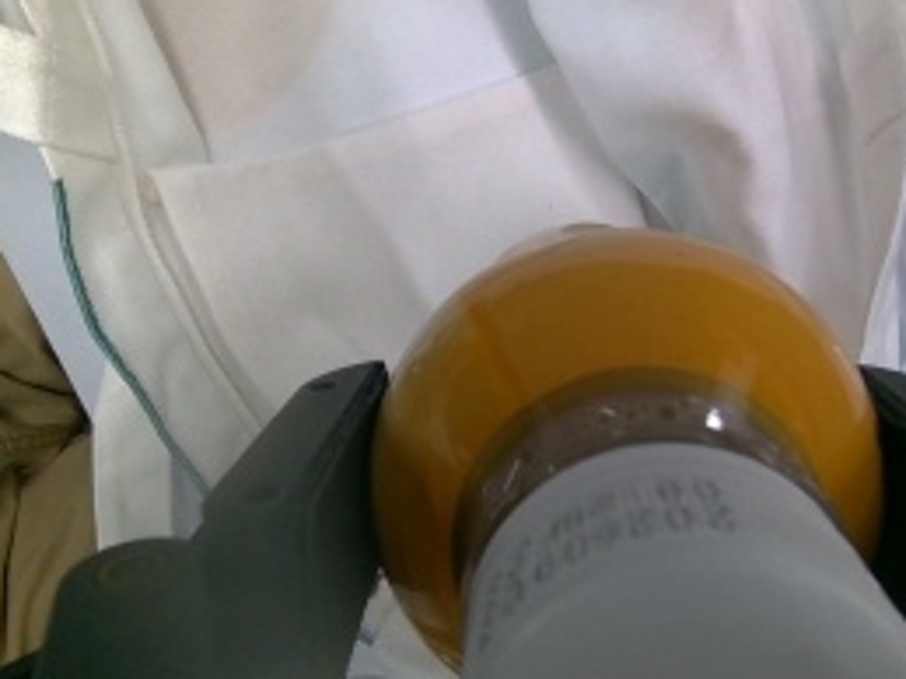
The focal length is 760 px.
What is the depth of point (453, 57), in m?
0.250
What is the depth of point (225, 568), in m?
0.070
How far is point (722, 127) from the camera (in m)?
0.180
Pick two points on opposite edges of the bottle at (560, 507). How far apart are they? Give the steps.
Real size ~ 5.8 cm
Endpoints: (376, 507), (879, 507)
Size in the image = 879 - 376 = 503 px
